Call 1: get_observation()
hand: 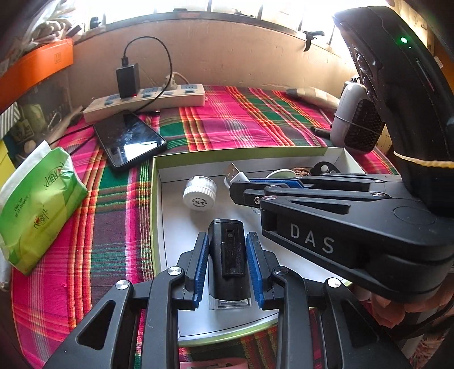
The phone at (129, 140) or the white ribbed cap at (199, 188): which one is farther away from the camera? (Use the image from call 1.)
The phone
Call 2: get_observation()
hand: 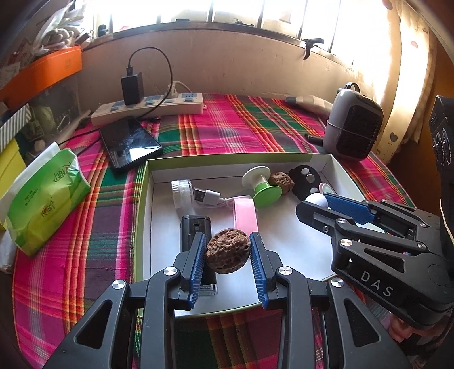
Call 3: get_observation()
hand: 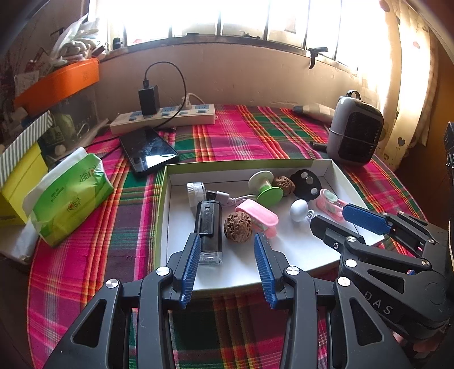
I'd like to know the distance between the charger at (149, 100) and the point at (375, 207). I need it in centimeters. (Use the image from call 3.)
49 cm
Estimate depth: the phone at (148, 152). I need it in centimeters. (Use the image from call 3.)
27 cm
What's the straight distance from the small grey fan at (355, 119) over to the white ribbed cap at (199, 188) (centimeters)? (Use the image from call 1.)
27 cm
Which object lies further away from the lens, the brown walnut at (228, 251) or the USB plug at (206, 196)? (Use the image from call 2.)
The USB plug
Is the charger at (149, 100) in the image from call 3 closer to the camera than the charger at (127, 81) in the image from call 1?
No
